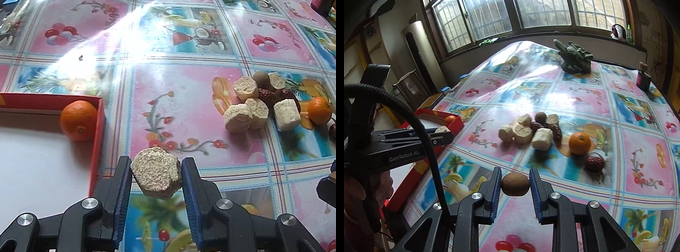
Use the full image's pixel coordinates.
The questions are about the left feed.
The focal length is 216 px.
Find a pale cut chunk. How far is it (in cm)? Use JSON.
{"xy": [155, 177], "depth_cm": 10.8}
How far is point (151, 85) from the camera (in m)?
0.230
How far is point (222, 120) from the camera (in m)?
0.206
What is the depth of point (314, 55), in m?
0.277
